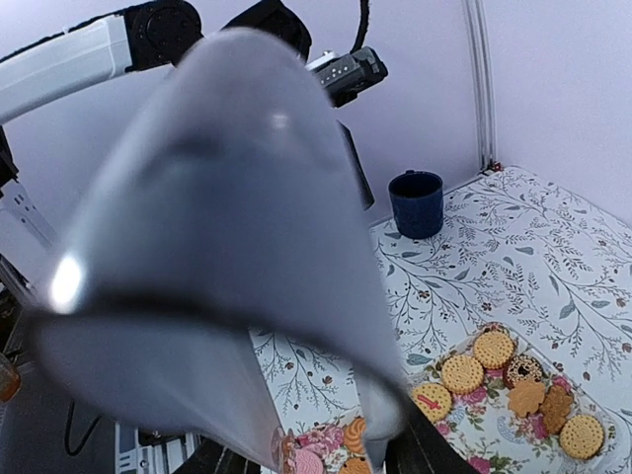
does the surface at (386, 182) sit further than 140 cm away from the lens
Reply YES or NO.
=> NO
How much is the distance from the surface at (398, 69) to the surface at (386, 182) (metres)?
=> Approximately 0.222 m.
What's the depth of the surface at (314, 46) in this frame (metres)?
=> Somewhere near 0.482 m.
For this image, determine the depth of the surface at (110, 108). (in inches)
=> Depth: 16.4 in.
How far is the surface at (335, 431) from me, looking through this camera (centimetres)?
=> Its depth is about 32.0 cm.
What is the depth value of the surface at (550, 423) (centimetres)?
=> The surface at (550, 423) sits about 23.9 cm away.
